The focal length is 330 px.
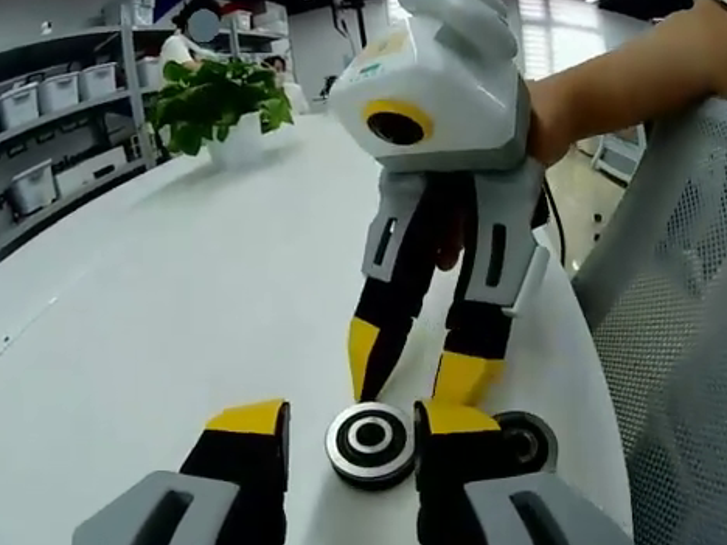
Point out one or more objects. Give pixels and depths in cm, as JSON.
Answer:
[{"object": "wheel", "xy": [373, 444], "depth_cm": 13.0}]

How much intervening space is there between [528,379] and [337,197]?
0.353 m

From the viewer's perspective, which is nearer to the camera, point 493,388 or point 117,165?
point 493,388

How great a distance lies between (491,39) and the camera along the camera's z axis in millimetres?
90

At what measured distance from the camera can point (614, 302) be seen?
0.628 feet

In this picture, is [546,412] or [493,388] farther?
[493,388]

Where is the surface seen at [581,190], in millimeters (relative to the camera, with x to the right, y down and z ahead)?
(2028, -732, 2494)

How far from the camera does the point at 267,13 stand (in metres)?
3.224

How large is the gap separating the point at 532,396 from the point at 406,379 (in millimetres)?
74

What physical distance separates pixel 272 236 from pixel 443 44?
30.5 cm

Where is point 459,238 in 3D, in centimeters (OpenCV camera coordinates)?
(5.5, -1.9, 18.2)

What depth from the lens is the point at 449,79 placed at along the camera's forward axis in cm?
9.2

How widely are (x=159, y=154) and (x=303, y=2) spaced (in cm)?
427.2

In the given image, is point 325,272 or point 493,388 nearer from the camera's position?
point 493,388

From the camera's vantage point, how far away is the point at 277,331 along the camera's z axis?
0.747 ft

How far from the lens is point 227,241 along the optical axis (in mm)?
369

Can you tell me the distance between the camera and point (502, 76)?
103 mm

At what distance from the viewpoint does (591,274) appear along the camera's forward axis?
226mm
